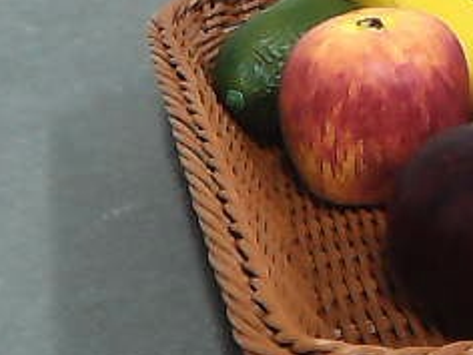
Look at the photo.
> the red-yellow apple at [375, 77] how wide
(Unit: millimeters) Format: JSON
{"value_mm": 66}
> Of the red-yellow apple at [375, 77] and the green fruit at [255, 49], which lies nearer to the camera? Format: JSON
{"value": "red-yellow apple"}
